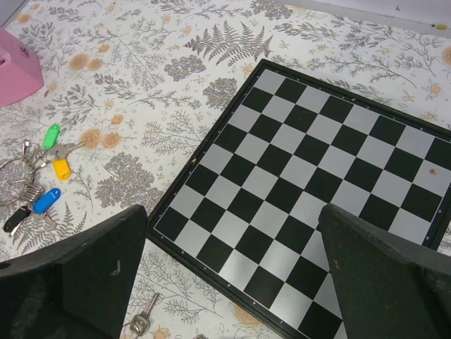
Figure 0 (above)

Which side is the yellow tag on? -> left
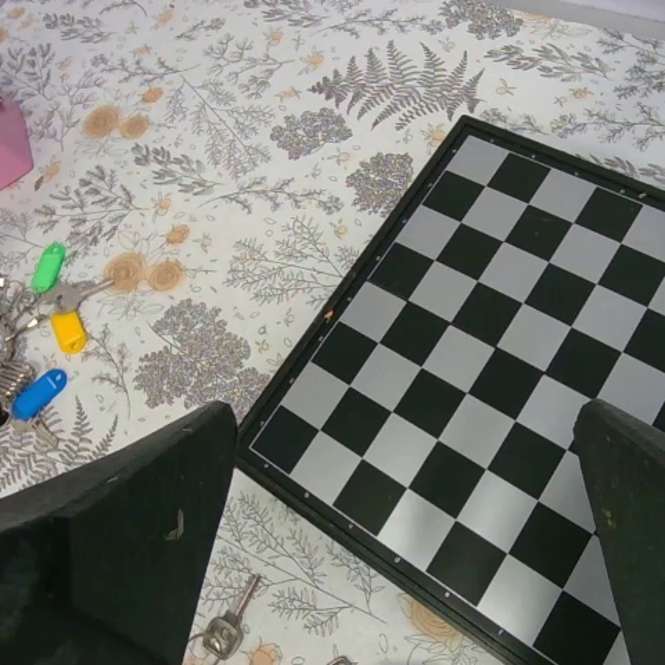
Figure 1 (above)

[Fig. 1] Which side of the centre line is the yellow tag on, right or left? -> left
